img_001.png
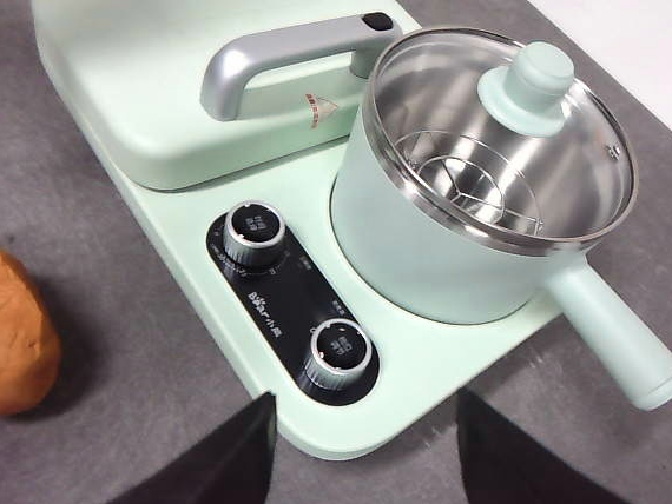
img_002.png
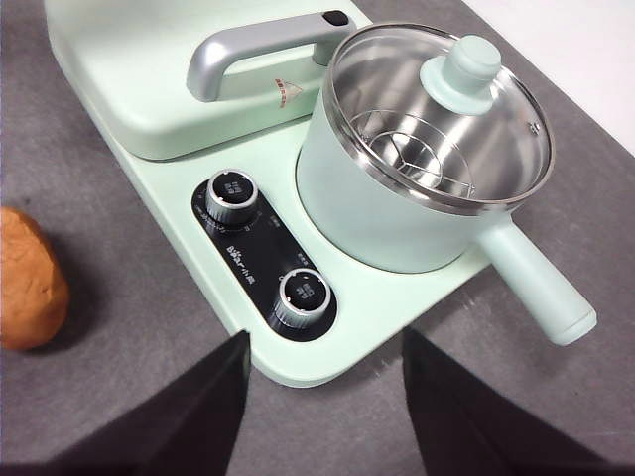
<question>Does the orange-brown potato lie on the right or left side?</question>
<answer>left</answer>
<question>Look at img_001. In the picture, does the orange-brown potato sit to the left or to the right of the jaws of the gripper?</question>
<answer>left</answer>
